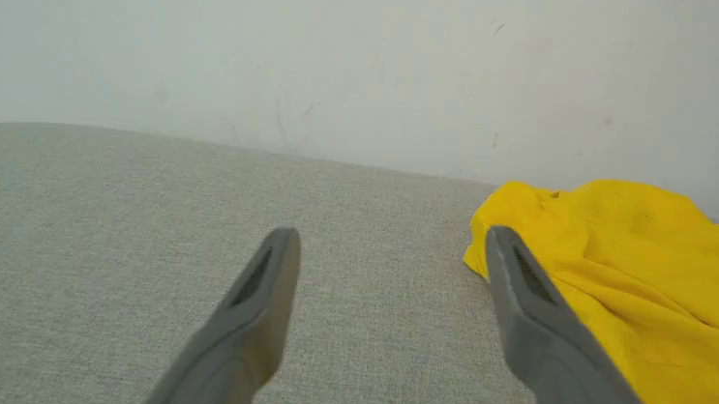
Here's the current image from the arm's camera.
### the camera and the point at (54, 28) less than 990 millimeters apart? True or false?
true

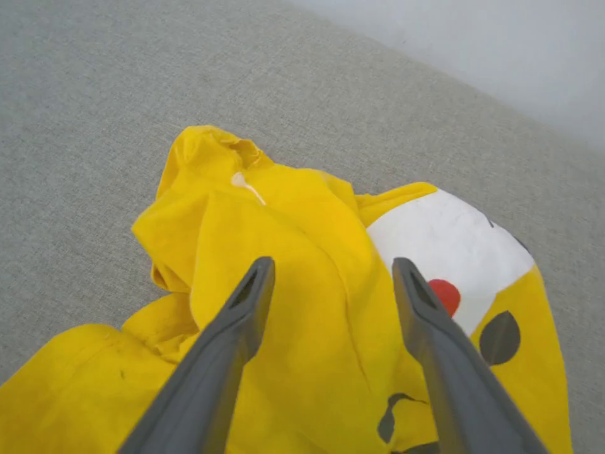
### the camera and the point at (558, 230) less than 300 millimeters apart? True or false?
true

